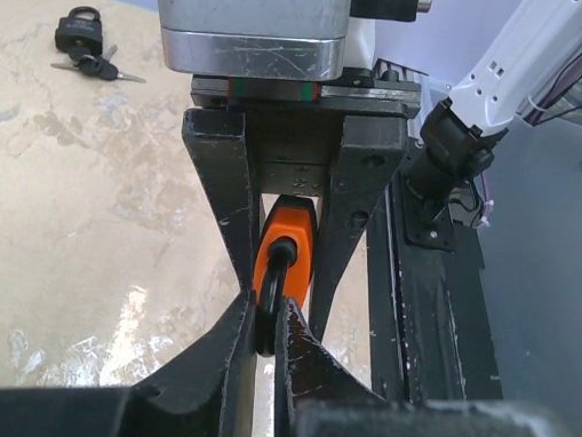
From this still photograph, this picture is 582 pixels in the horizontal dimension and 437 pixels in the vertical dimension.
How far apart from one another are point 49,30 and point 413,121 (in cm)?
54.6

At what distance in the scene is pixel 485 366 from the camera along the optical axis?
487 mm

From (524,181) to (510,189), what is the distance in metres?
0.043

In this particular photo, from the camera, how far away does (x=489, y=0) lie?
27.90 inches

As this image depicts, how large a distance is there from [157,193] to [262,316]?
0.405 m

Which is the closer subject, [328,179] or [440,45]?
[328,179]

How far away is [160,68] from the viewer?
631mm

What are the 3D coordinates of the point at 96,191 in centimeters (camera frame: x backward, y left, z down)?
(-48.3, 21.1, -2.9)

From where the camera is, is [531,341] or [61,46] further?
[61,46]

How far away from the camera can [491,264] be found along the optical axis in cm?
58.2

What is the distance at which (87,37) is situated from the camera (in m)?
0.580

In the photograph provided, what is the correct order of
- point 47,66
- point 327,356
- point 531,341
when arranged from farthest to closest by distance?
point 47,66 > point 531,341 > point 327,356

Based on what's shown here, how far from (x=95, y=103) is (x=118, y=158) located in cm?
9.5

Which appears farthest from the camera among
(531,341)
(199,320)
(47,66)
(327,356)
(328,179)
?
(47,66)

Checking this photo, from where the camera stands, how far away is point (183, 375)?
0.083 metres

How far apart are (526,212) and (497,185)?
0.188 ft

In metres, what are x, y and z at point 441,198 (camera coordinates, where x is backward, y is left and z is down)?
(-0.600, -0.203, -0.027)

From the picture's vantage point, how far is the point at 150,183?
0.510 metres

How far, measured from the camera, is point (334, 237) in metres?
0.183

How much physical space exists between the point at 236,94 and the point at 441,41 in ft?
2.384

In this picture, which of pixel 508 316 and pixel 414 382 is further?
pixel 508 316

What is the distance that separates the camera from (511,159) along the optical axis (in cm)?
74.0

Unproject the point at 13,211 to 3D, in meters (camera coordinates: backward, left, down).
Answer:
(-0.441, 0.277, -0.007)
